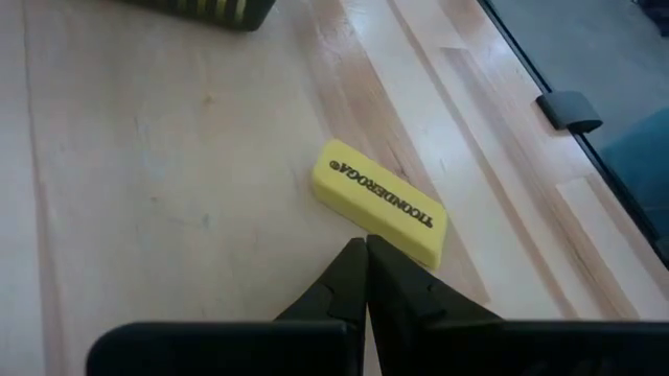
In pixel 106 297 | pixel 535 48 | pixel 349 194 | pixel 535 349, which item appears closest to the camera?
pixel 535 349

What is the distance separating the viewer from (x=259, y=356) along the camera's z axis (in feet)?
0.115

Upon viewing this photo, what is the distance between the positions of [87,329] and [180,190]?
46 mm

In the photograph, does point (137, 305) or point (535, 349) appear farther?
point (137, 305)

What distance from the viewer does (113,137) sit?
0.114 meters

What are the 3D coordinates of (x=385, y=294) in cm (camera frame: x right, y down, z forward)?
(1.1, 2.4, 7.9)

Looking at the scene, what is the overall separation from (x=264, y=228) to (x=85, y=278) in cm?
5.2

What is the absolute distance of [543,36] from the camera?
2188 mm

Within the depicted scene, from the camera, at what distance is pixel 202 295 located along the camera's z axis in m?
0.101

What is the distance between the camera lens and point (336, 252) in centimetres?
12.2

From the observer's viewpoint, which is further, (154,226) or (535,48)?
(535,48)

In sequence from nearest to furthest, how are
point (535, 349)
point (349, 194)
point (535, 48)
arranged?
1. point (535, 349)
2. point (349, 194)
3. point (535, 48)

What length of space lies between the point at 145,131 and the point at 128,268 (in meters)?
0.049

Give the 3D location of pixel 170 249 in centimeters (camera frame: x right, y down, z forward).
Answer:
(-5.1, 1.8, 10.4)

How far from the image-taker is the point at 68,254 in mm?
94

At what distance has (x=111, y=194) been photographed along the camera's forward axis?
0.105 metres

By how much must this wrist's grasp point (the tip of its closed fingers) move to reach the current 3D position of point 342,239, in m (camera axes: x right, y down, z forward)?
(-0.008, -0.001, 0.016)

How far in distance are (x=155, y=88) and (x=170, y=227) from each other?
0.188 ft

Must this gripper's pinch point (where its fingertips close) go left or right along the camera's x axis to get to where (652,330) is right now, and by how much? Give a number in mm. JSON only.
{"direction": "right", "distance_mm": 23}

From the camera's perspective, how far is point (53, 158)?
0.342 ft

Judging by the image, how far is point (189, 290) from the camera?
0.100m

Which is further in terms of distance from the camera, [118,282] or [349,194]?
[349,194]

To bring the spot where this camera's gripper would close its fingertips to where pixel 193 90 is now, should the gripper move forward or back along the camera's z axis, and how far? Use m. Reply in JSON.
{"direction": "forward", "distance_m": 0.024}

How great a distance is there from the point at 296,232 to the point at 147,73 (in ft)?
0.278

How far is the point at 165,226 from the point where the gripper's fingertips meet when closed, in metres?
0.065

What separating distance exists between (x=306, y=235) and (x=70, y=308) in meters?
0.070

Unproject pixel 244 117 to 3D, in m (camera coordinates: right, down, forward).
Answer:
(-0.037, -0.030, 0.136)
